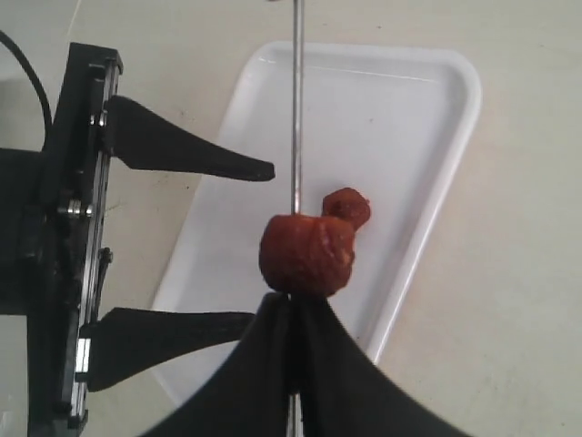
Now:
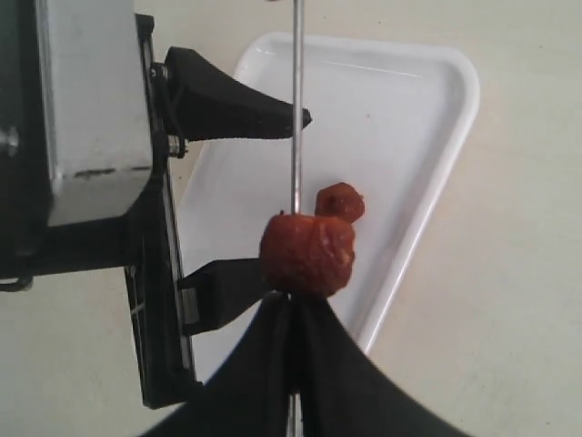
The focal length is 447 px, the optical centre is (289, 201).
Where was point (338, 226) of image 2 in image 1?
moved
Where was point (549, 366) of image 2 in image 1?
[562, 366]
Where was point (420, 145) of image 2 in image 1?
[424, 148]
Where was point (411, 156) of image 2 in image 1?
[415, 159]
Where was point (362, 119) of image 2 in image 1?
[365, 124]
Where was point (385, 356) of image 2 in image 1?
[396, 361]
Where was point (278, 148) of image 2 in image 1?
[283, 156]
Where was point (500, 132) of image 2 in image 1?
[504, 132]
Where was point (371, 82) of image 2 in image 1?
[373, 87]
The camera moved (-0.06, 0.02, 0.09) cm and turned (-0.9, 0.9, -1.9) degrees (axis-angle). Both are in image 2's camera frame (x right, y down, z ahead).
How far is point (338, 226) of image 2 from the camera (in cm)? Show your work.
In image 1: it moved, so can't triangulate
Estimated depth ≈ 10.6 cm
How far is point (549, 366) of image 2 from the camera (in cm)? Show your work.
In image 1: (562, 366)
Lens distortion: small
With the camera's turn undone = (562, 366) rotated by (0.9, -0.9, 1.9) degrees = (546, 365)
Shift in x = 546 - 549 = -3 px, too small to triangulate
Estimated depth ≈ 17.1 cm
